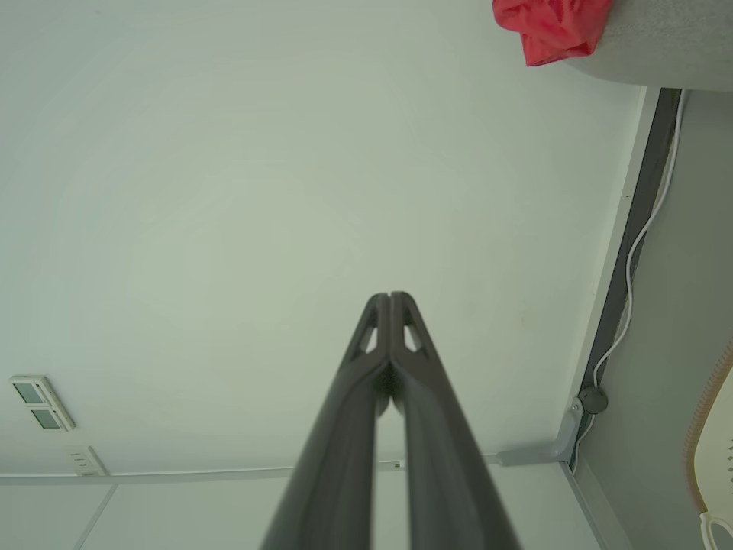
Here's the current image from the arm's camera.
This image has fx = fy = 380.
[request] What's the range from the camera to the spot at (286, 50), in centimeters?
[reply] 49.4 centimetres from the camera.
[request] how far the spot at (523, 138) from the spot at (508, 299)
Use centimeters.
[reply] About 29.0 centimetres apart.
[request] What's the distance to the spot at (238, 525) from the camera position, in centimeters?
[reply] Close to 78.5 centimetres.
